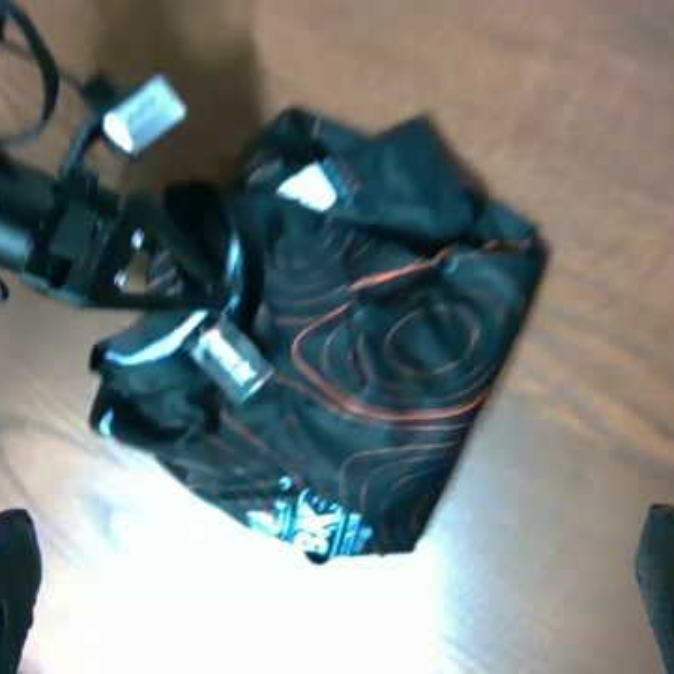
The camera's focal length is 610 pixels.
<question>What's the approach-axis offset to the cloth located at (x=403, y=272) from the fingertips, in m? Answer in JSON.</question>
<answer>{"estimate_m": 0.254}</answer>
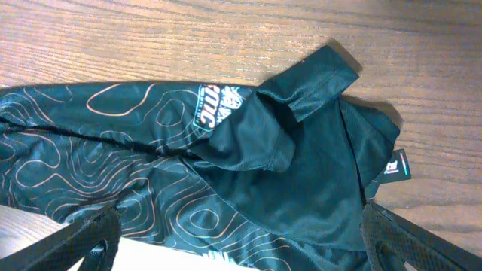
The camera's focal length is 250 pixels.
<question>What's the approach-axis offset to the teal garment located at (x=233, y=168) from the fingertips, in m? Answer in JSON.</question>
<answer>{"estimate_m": 0.137}</answer>
